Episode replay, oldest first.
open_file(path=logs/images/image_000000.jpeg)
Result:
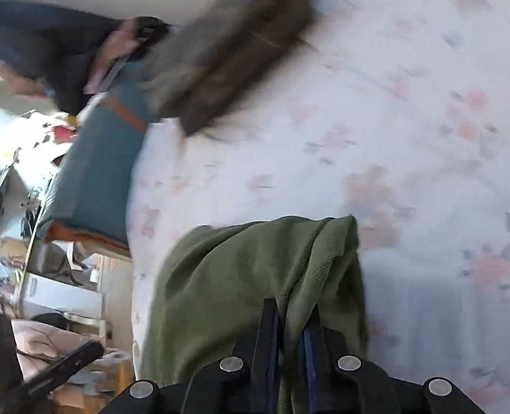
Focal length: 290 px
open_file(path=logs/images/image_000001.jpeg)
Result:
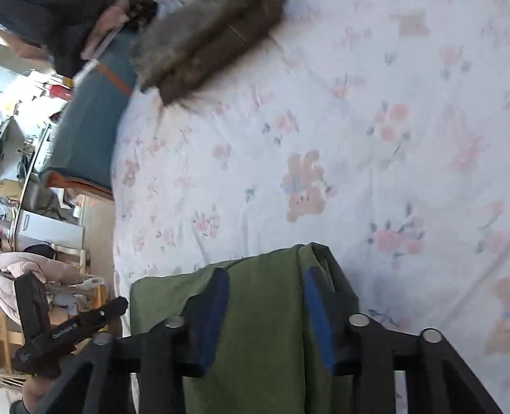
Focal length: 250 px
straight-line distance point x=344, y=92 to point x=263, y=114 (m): 0.101
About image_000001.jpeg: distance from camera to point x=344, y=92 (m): 0.214
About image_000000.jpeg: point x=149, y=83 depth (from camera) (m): 0.416
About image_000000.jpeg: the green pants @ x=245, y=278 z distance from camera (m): 0.137
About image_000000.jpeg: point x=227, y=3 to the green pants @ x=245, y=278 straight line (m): 0.361
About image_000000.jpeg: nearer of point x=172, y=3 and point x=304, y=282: point x=304, y=282
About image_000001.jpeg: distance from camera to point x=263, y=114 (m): 0.280
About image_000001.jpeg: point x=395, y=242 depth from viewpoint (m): 0.155
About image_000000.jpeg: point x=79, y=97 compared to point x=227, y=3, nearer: point x=227, y=3
